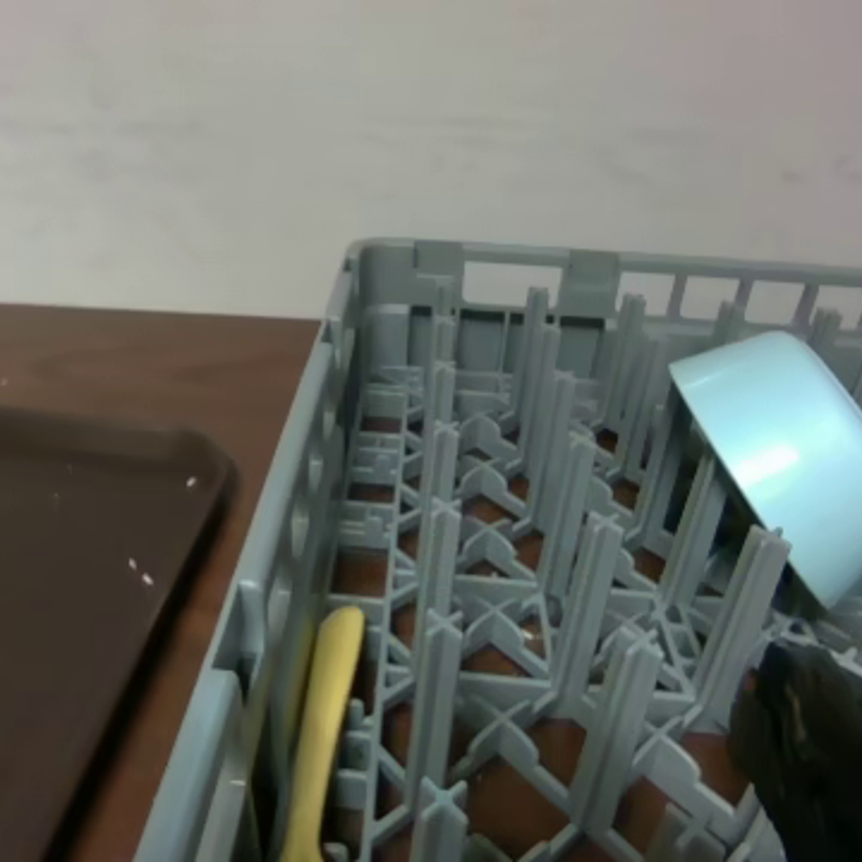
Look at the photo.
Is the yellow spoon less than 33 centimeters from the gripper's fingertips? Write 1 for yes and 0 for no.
1
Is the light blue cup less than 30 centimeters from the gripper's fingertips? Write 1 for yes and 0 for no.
1
